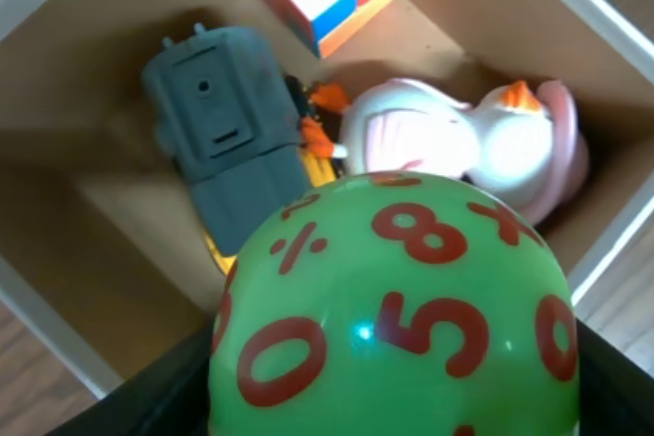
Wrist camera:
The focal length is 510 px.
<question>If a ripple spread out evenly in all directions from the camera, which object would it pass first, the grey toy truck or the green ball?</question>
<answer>The green ball.</answer>
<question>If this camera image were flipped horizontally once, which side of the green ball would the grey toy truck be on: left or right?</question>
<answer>Right.</answer>
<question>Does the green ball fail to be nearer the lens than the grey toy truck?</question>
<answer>No.</answer>
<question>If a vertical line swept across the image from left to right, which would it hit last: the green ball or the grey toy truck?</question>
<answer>The green ball.</answer>
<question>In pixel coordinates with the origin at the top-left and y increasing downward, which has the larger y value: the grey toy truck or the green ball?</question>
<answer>The green ball.</answer>
